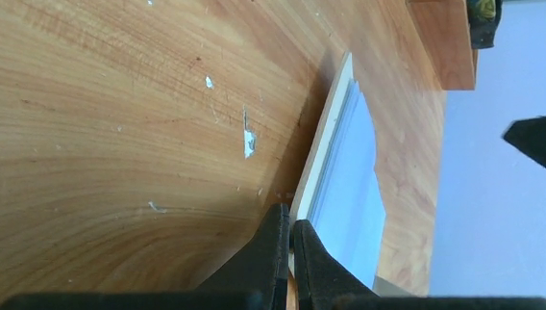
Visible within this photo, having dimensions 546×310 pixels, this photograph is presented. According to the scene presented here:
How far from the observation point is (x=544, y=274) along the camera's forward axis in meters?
0.66

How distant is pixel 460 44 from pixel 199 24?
405mm

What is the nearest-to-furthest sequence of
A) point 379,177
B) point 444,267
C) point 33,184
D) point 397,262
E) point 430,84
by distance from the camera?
point 33,184, point 379,177, point 397,262, point 430,84, point 444,267

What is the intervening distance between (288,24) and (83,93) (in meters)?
0.10

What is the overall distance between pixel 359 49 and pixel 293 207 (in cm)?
13.5

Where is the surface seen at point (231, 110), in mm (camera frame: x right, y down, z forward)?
(-13, -14, 135)

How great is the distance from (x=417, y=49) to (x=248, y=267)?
39.4cm

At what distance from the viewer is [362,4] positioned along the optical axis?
252 millimetres

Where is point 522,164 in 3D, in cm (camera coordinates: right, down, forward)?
(44.8, 1.6, 71.5)

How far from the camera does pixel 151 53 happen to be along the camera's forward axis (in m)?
0.10

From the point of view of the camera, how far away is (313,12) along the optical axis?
0.19m

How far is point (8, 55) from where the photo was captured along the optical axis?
0.245 ft

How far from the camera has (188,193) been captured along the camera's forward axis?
0.389 ft

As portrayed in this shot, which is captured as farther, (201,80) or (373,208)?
(373,208)

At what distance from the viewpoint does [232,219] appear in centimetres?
13.8

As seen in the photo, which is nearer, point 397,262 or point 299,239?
point 299,239

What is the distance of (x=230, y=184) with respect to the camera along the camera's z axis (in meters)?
0.14

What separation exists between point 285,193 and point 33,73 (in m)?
0.11

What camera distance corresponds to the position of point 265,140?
0.16 meters

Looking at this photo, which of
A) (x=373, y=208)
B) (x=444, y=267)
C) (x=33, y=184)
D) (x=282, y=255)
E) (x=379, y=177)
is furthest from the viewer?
(x=444, y=267)

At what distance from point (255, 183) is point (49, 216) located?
0.08 meters

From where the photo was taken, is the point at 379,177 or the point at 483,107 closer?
the point at 379,177

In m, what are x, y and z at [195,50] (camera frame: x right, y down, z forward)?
(-0.021, -0.029, 0.118)
